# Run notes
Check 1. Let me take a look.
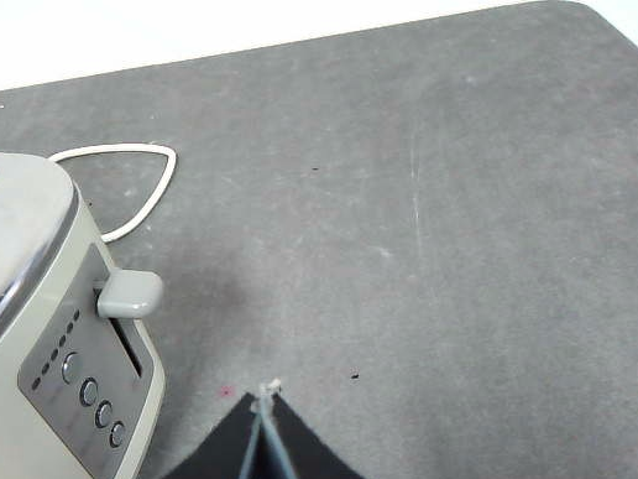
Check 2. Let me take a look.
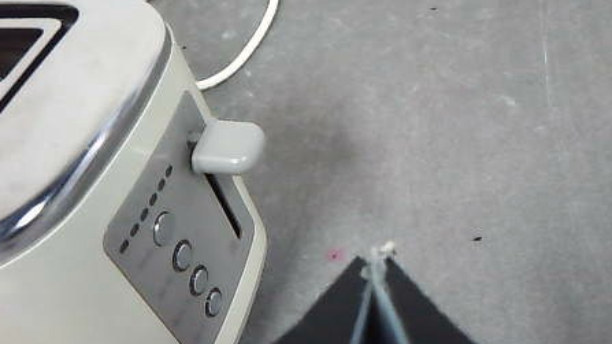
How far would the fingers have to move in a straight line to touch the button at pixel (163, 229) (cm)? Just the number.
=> 15.3
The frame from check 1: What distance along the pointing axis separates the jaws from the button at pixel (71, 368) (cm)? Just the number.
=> 11.2
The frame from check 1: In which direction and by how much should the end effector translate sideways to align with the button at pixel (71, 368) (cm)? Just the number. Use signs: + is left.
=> +9.1
